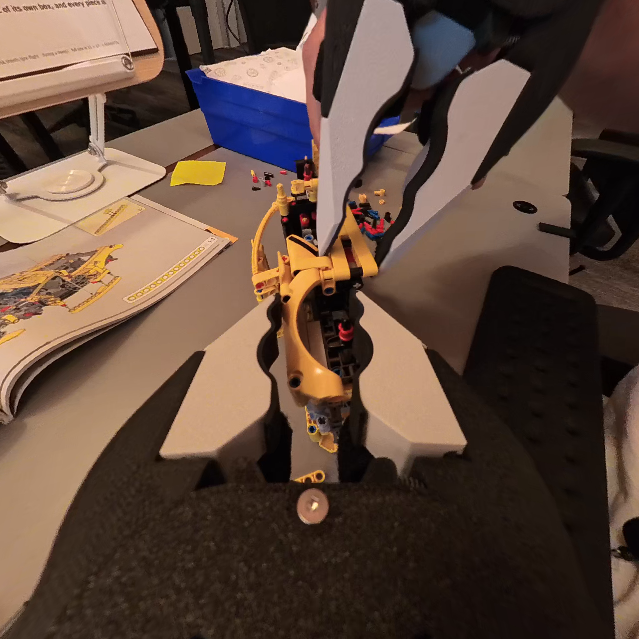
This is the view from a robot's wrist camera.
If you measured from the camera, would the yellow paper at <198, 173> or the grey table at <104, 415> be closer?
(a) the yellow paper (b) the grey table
b
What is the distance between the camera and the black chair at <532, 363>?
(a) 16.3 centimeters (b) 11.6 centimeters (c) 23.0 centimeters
c
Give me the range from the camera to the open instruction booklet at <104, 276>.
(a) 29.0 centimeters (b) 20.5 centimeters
a
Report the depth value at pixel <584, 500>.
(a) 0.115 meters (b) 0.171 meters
b
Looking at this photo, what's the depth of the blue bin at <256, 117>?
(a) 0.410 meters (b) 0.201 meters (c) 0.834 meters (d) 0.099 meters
a
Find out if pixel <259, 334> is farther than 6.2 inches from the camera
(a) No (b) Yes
a
